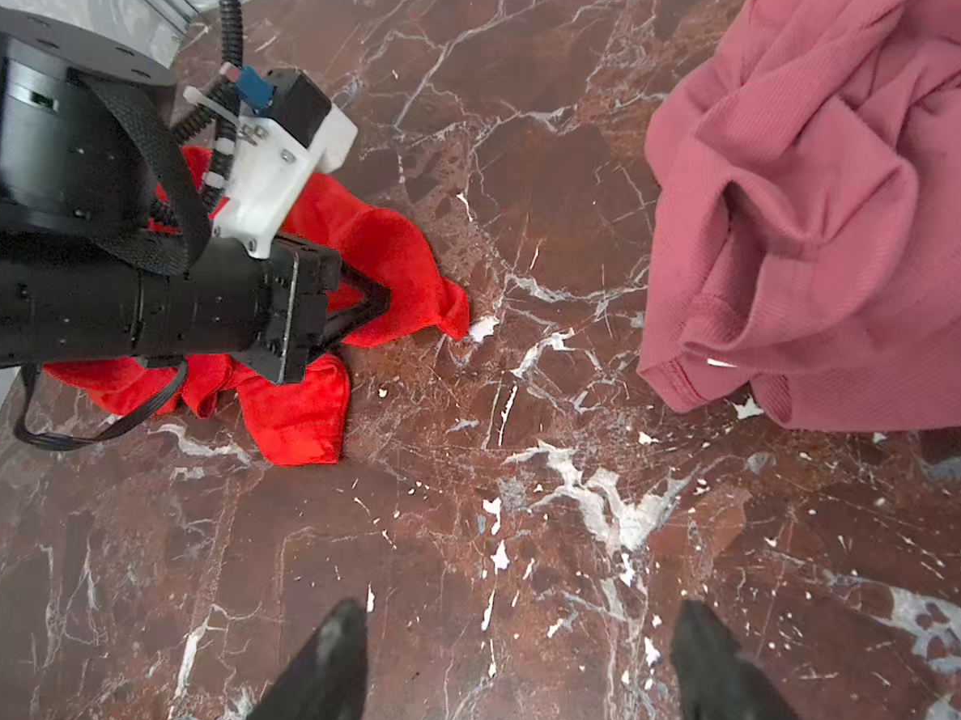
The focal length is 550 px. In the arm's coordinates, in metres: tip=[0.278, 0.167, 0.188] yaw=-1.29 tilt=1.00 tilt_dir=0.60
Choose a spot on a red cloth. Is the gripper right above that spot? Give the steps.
Red cloth: pixel (886, 273)
Spot straight below the gripper: (687, 608)
Offset right in the picture: about 0.090 m
Offset up in the picture: about 0.093 m
Picture right, in the arm's axes = (cos(yaw), sin(yaw)) = (cos(-1.29), sin(-1.29)) = (0.277, -0.961)
Picture up, in the arm's axes = (-sin(yaw), cos(yaw)) = (0.961, 0.277)
Move = offset right * picture right + offset up * picture up = 0.090 * (0.277, -0.961) + 0.093 * (0.961, 0.277) = (0.114, -0.061) m
Goal = tip + move = (0.278, 0.167) + (0.114, -0.061) = (0.392, 0.106) m
Length of the move = sqrt(0.114^2 + (-0.061)^2) = 0.129 m
Lined up (within 0.02 m)? 0.129 >= 0.02, so no
